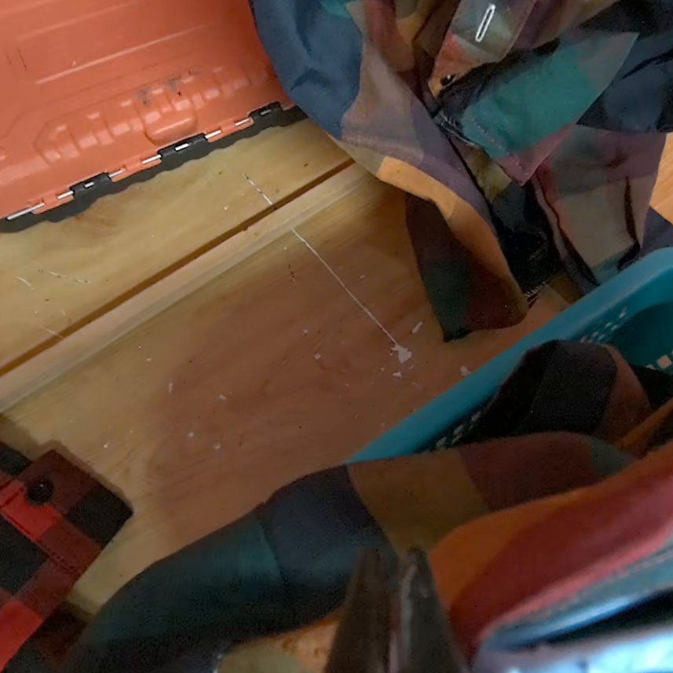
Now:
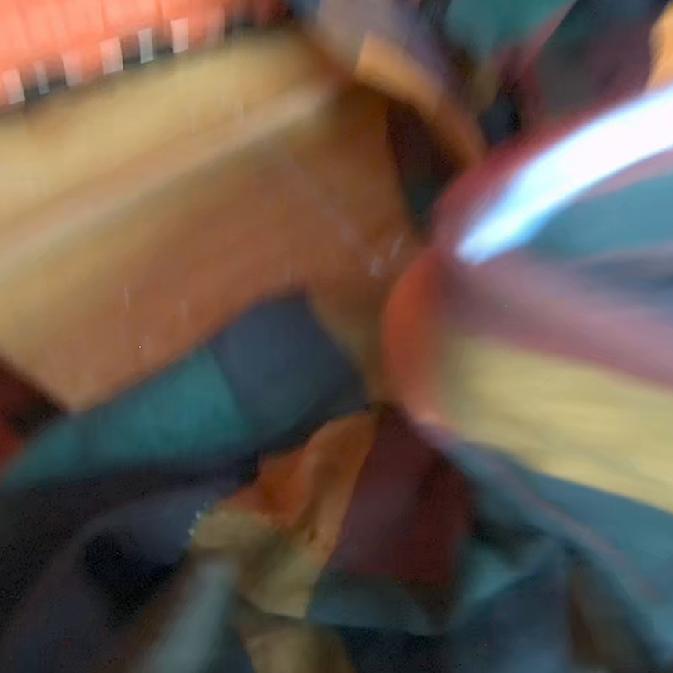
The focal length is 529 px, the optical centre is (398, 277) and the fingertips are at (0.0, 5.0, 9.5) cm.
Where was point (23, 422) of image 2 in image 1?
[84, 511]
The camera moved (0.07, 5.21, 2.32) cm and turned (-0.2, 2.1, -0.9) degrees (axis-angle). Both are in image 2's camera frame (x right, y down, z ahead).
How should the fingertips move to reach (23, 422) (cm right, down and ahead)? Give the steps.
Same point in image 1: (84, 511)
Lens distortion: small, but non-square pixels can throw off triangulation
Estimated depth ≈ 26.6 cm
Right of the camera ≈ -18.9 cm
Down from the camera ≈ 6.9 cm
Offset = (right, down, depth) - fingertips = (-18.9, 6.9, 26.6) - (0.0, 5.0, 9.5) = (-18.9, 1.9, 17.1) cm
Between the fingers? no
